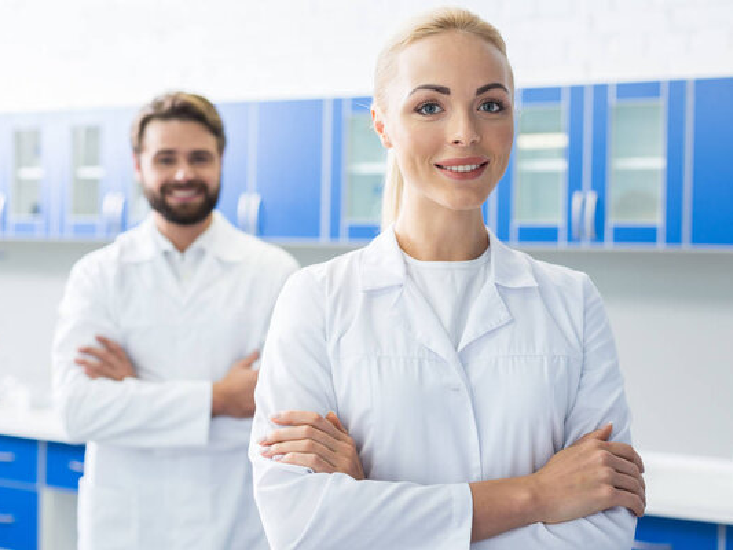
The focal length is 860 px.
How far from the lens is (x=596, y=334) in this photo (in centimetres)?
143

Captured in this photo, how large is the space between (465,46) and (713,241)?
1868 mm

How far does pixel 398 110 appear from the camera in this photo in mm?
1364

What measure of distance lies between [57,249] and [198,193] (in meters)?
2.51

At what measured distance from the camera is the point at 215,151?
7.77 ft

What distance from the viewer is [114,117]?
3.83 m

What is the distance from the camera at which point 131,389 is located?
2174mm

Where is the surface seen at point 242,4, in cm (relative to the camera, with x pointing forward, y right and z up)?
(408, -59, 129)

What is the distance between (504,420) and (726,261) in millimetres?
2268

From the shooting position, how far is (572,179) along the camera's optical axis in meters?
3.03

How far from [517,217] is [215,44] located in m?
1.86

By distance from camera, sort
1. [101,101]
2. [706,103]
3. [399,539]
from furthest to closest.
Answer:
[101,101] > [706,103] > [399,539]

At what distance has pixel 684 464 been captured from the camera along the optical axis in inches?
130

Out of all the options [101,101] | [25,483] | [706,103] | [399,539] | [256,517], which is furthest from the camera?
[101,101]

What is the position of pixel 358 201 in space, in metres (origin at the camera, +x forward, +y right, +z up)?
(3.40, -0.03, 0.29)

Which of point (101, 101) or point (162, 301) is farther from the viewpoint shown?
point (101, 101)

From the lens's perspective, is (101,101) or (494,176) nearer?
(494,176)

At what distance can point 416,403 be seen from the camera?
1331mm

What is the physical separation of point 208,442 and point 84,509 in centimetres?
40

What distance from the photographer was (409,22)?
1.39m

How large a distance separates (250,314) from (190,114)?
1.85 ft

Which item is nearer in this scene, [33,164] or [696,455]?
[696,455]

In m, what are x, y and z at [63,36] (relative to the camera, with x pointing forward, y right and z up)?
(4.50, -1.59, 1.25)
